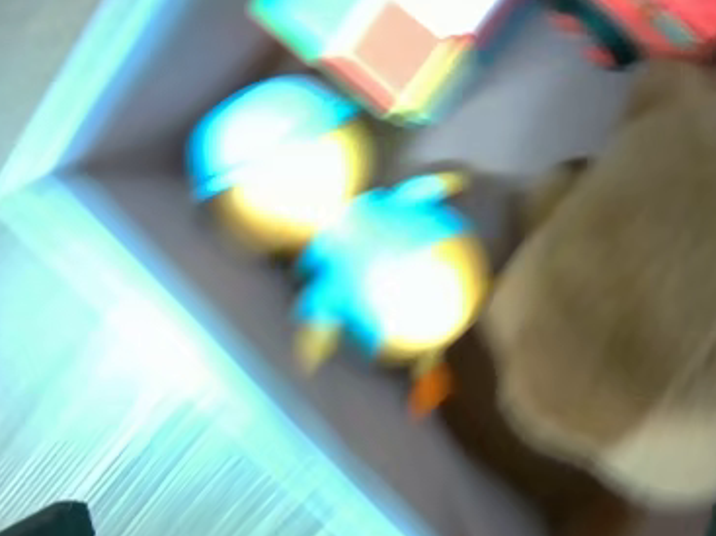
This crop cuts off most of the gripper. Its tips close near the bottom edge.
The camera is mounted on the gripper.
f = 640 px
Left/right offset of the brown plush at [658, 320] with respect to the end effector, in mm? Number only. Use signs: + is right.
55
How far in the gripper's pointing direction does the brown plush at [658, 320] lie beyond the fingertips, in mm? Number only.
48
